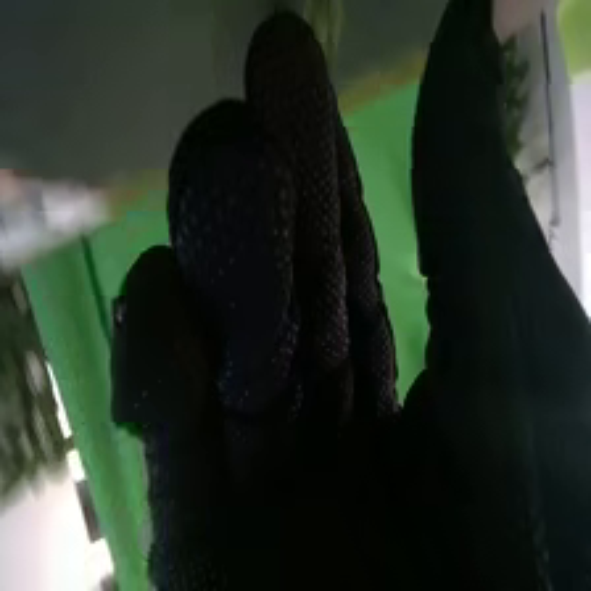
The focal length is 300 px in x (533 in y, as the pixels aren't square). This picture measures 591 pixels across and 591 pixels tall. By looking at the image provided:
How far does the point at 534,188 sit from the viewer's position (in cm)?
251.2

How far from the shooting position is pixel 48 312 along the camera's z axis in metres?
1.222

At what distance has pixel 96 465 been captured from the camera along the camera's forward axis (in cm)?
130.0

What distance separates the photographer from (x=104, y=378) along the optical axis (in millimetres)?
1279

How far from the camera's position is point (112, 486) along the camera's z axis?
1.326 meters

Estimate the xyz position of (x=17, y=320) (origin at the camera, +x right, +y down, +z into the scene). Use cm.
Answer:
(-234.9, 12.7, 247.0)

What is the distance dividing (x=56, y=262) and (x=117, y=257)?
0.821 ft

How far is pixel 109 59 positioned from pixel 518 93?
314.0 centimetres

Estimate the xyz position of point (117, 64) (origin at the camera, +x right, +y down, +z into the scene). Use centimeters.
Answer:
(-11.1, -7.9, 18.1)

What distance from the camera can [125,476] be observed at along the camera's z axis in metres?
1.334

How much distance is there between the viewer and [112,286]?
1.231m

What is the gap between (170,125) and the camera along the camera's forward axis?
0.886ft

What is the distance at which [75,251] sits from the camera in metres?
1.229

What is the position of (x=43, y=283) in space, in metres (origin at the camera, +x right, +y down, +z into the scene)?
(-1.047, -0.023, 1.213)

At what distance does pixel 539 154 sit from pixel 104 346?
315.8 centimetres

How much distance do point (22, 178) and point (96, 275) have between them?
1188 mm

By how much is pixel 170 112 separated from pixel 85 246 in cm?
126.0
